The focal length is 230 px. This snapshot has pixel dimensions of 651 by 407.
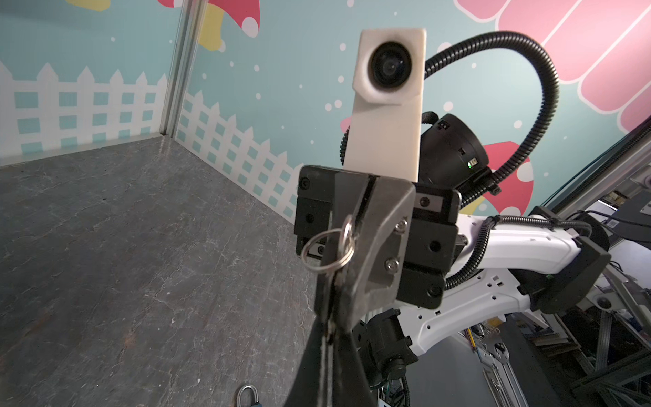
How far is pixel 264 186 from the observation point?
2.441ft

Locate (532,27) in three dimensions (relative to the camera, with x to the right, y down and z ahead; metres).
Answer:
(0.409, -0.325, 0.440)

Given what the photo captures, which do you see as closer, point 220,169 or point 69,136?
point 69,136

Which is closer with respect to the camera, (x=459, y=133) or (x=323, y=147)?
(x=459, y=133)

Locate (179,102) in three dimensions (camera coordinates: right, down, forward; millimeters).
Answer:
(-441, -288, 695)

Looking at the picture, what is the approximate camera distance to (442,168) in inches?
7.67

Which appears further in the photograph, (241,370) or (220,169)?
(220,169)

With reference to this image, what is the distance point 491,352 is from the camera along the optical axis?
0.74 meters

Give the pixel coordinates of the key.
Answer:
(345, 234)

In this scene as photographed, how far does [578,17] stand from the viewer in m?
0.42

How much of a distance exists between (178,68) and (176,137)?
0.20 metres

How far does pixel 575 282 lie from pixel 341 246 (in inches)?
15.29

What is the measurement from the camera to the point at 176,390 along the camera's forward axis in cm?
32.5

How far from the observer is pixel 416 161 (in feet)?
0.45

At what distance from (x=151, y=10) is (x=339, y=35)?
17.00 inches

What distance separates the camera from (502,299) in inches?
13.81

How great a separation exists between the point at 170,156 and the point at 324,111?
0.45 meters

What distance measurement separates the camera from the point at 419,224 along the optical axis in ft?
0.45
